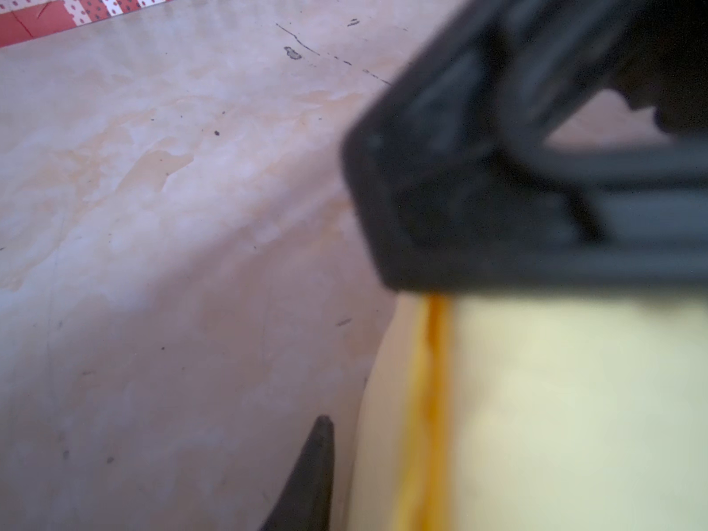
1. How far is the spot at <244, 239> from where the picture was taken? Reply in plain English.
The estimated depth of the spot at <244, 239> from the camera is 151 mm.
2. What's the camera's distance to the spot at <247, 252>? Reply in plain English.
The spot at <247, 252> has a depth from the camera of 147 mm.
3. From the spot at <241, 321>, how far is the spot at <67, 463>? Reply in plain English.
Straight-line distance, the spot at <241, 321> to the spot at <67, 463>: 69 mm.
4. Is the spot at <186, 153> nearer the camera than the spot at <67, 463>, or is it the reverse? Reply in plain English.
Of the spot at <186, 153> and the spot at <67, 463>, the one in front from the camera's view is the spot at <67, 463>.
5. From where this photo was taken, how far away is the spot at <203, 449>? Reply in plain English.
The distance between the lens and the spot at <203, 449> is 106 mm.
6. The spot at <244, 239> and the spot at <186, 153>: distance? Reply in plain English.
The segment joining the spot at <244, 239> and the spot at <186, 153> has a length of 75 mm.
